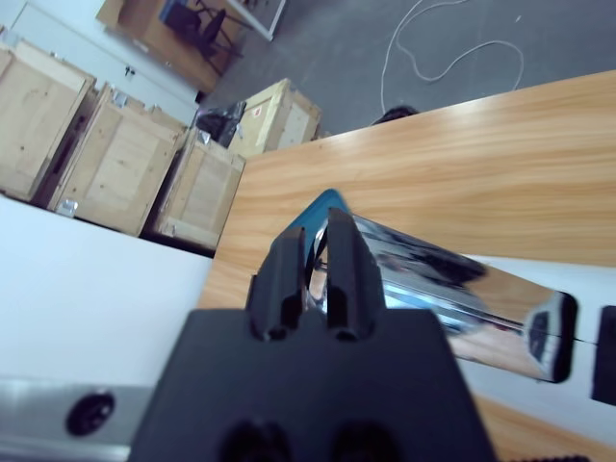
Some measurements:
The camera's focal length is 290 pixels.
(1) Give the depth of the spot at (16,212) relative to the camera. Tell me briefly.
Solution: It's 66.1 centimeters away.
(2) Give the depth of the spot at (18,251) relative to the camera. Tell me briefly.
Solution: It's 66.4 centimeters away.
(3) Give the depth of the spot at (597,89) relative to the camera. Tell me briefly.
Solution: It's 35.7 centimeters away.
(4) Give the depth of the spot at (540,443) relative to the camera. Tell me briefly.
Solution: It's 29.5 centimeters away.
(5) Give the depth of the spot at (421,146) relative to the camera. Tell me briefly.
Solution: It's 51.7 centimeters away.
(6) Give the depth of the spot at (13,195) relative to the camera. Tell me briefly.
Solution: It's 76.4 centimeters away.
(7) Not the pixel distance, the real one: how far is the spot at (18,251) from the spot at (597,89)? Tell me briefly.
Solution: They're about 114.3 centimeters apart.
